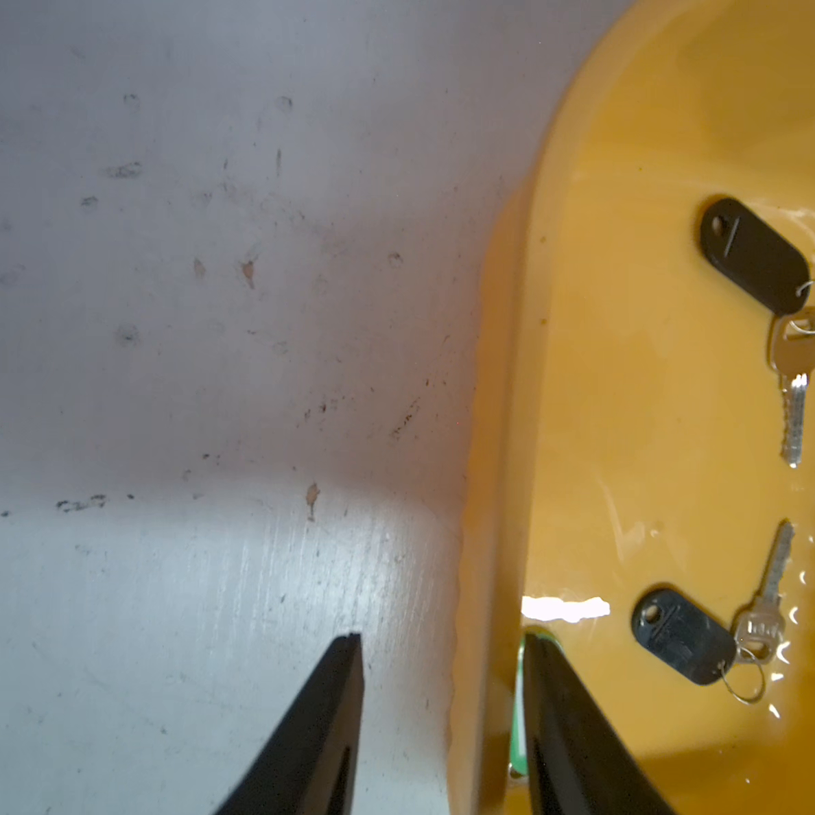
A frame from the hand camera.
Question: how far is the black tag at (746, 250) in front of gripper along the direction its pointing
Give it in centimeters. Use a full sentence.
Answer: Moving straight along its axis, the tool tip reaches the level of the black tag at (746, 250) after 8.6 centimeters.

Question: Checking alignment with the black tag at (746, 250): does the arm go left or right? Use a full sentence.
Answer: Relative to my fingers, the black tag at (746, 250) is on my right.

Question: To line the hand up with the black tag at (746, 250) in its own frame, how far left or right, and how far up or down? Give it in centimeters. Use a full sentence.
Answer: In the end effector's frame, pointing the fingers straight at the black tag at (746, 250) calls for a shift of 9.6 centimeters right and 6.4 centimeters up.

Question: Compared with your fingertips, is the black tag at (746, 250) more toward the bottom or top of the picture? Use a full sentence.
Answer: The black tag at (746, 250) is nearer the top of the picture than the fingertips.

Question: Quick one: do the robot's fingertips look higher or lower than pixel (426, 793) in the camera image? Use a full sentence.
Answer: In the camera image, the robot's fingertips appear higher than pixel (426, 793).

